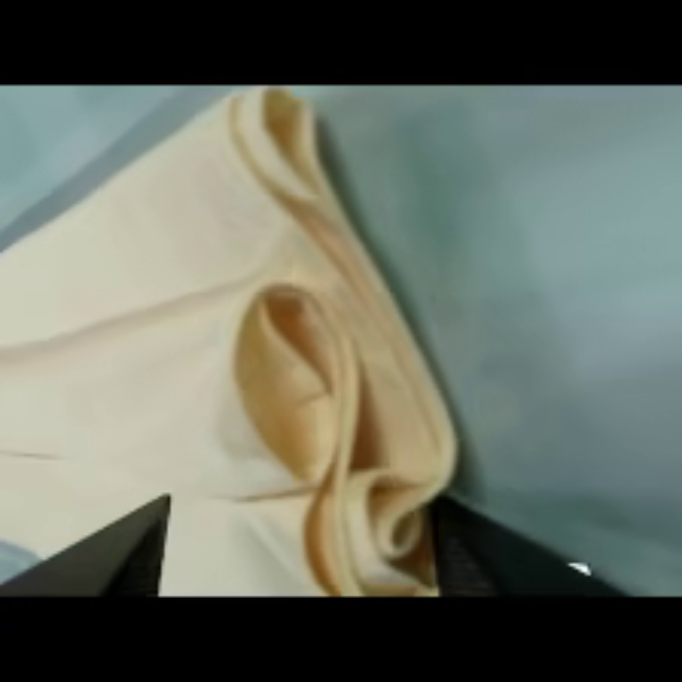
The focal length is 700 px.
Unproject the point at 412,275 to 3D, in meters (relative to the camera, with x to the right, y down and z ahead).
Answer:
(0.025, -0.022, 0.150)

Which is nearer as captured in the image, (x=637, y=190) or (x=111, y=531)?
(x=637, y=190)

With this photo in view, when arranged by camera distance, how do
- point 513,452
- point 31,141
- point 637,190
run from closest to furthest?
point 637,190, point 513,452, point 31,141

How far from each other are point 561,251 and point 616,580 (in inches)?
2.93

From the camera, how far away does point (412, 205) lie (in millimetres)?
142

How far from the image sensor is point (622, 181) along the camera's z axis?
0.114 meters

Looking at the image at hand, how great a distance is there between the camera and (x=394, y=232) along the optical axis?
14.9 centimetres

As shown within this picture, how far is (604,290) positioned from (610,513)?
0.050 metres

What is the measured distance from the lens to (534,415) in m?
0.146

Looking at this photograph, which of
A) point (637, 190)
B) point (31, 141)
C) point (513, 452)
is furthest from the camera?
point (31, 141)

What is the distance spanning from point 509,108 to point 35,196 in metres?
0.176

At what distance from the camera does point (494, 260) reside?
0.136 meters

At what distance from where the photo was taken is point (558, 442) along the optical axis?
145 millimetres

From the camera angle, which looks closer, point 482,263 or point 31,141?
point 482,263

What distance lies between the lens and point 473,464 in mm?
164

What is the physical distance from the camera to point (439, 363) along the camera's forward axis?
15.7 cm

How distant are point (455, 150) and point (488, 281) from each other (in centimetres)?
2.6

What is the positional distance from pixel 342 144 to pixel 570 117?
0.048m

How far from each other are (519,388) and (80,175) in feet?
0.488

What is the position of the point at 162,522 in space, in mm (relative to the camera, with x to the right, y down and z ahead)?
(-35, 38, 183)

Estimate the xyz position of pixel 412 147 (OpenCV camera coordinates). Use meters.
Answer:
(0.023, -0.045, 0.136)

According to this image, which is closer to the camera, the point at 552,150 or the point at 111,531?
the point at 552,150

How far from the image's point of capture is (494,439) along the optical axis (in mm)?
156
